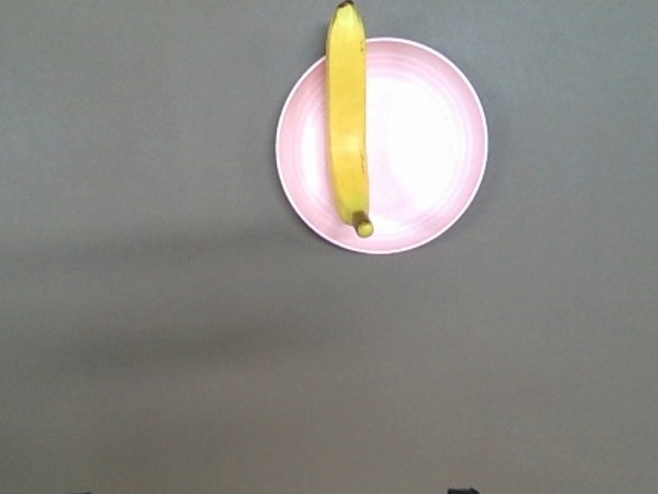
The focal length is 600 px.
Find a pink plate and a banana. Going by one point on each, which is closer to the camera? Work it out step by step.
Pink plate: at (425, 126), depth ~ 55.9 cm
Banana: at (346, 31), depth ~ 49.1 cm
Compare the depths: 49.1 < 55.9
Closer to the camera: banana
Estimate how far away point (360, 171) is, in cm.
53.4
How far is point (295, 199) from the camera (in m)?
0.570
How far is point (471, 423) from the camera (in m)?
0.638
